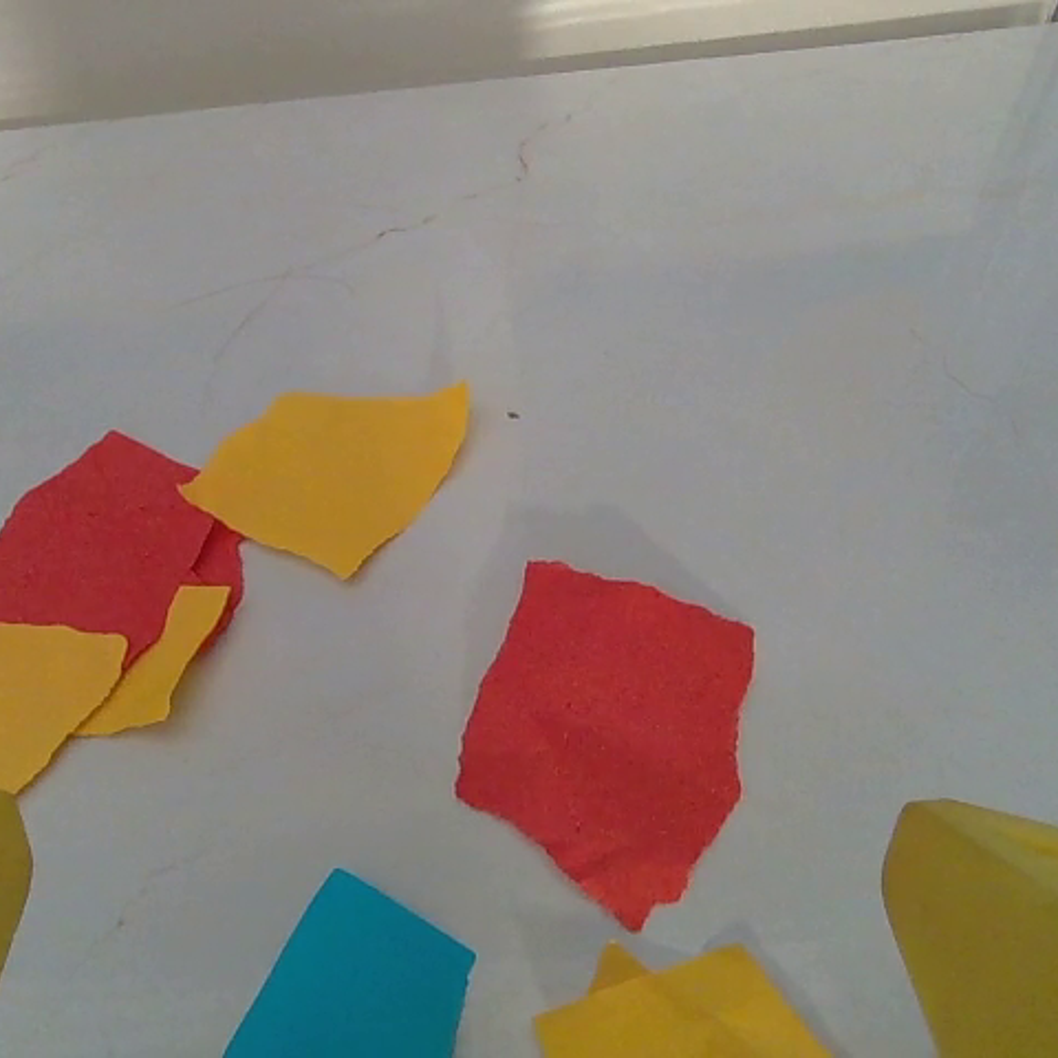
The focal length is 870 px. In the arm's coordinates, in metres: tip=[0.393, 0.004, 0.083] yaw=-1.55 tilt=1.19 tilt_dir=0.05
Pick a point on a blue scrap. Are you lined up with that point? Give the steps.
Blue scrap: pixel (355, 970)
Spot straight below the gripper: (490, 998)
Gap right in the picture ≈ -0.024 m
Gap up in the picture ≈ 0.004 m
Picture right, in the arm's axes = (cos(yaw), sin(yaw)) = (cos(-1.55), sin(-1.55)) = (0.021, -1.000)
Picture up, in the arm's axes = (-sin(yaw), cos(yaw)) = (1.000, 0.021)
Move = gap right × picture right + gap up × picture up = -0.024 × (0.021, -1.000) + 0.004 × (1.000, 0.021) = (0.003, 0.024) m
New position = tip + move = (0.393, 0.004) + (0.003, 0.024) = (0.396, 0.028) m
Distance to move = √(0.003² + 0.024²) = 0.024 m
Lined up (within 0.02 m)? 0.024 ≥ 0.02, so no
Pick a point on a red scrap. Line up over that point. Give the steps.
Red scrap: pixel (613, 728)
Spot straight below the gripper: (490, 998)
Gap right in the picture ≈ 0.026 m
Gap up in the picture ≈ 0.048 m
Picture right, in the arm's axes = (cos(yaw), sin(yaw)) = (cos(-1.55), sin(-1.55)) = (0.021, -1.000)
Picture up, in the arm's axes = (-sin(yaw), cos(yaw)) = (1.000, 0.021)
Move = gap right × picture right + gap up × picture up = 0.026 × (0.021, -1.000) + 0.048 × (1.000, 0.021) = (0.049, -0.025) m
New position = tip + move = (0.393, 0.004) + (0.049, -0.025) = (0.442, -0.021) m
Distance to move = √(0.049² + (-0.025)²) = 0.055 m
Lined up before the move (within 0.02 m)? 0.055 ≥ 0.02, so no
